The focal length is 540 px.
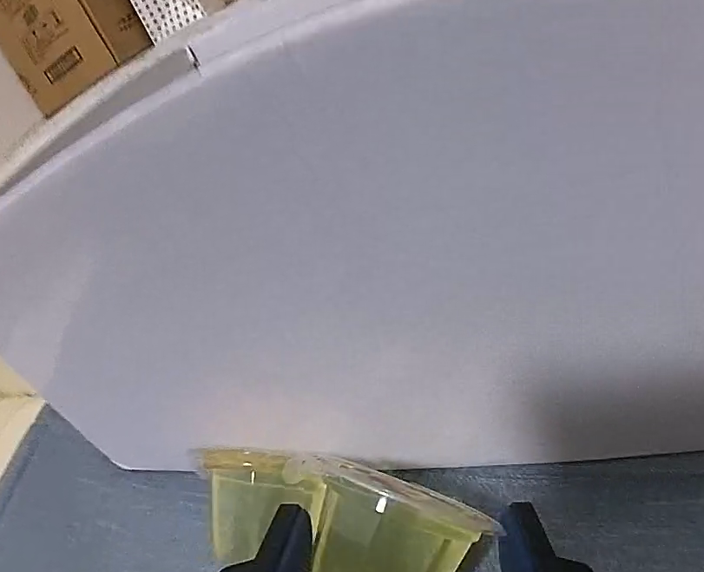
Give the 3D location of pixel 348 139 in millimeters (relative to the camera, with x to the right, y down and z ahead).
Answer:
(-1, -23, 82)

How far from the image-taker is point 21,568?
18.7 centimetres

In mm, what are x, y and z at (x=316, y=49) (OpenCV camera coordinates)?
(-6, -35, 73)

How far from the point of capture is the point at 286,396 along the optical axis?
0.440 feet

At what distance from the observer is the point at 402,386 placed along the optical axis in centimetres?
12.1

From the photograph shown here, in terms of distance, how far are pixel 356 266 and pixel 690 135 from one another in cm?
6.2

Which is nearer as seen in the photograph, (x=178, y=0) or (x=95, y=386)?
(x=95, y=386)

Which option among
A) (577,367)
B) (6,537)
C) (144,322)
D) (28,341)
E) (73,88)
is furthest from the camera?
(73,88)

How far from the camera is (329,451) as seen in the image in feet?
0.490

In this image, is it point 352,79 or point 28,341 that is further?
point 28,341

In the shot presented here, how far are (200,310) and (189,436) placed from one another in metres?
0.065

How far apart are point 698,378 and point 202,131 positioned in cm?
11.0

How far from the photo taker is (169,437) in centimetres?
16.9

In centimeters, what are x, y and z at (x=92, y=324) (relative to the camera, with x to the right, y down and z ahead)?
(-7.1, 0.8, 13.3)

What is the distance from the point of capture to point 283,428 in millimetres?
145

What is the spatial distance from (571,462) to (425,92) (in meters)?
0.105

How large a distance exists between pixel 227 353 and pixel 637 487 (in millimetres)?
110

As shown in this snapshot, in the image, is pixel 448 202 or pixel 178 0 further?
pixel 178 0

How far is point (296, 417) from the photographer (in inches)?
5.53

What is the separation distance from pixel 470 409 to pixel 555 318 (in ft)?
0.117

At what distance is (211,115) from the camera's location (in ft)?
0.274

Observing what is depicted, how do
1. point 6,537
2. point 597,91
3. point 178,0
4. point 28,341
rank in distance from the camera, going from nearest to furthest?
1. point 597,91
2. point 28,341
3. point 6,537
4. point 178,0

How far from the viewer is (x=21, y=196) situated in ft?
0.346
